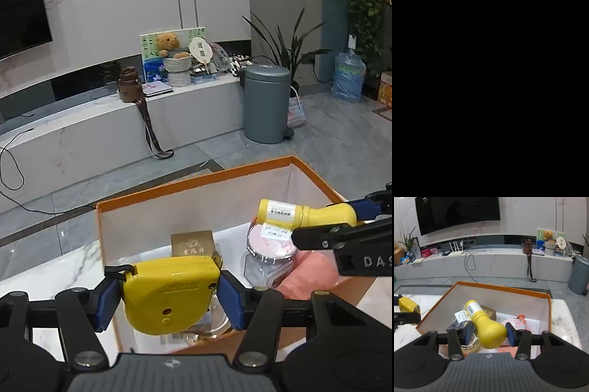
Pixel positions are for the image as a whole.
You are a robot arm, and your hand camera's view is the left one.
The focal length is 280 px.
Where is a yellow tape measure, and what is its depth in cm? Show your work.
Pixel: (167, 293)
Endpoints: (123, 302), (216, 288)
Size in pixels = √((216 − 123)² + (302 − 288)²) = 94 px
Real size ≈ 4.8 cm
Distance = focal length × real size ÷ size in pixels = 280 × 4.8 ÷ 94 = 14.3 cm
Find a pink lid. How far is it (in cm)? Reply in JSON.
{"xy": [270, 245], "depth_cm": 33.2}
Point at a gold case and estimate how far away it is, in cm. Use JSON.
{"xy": [193, 243], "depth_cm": 36.1}
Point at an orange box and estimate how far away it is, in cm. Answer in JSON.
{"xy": [189, 187], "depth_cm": 36.7}
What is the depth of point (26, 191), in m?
1.22
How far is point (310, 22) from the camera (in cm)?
156.6
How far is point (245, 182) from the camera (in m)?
0.39
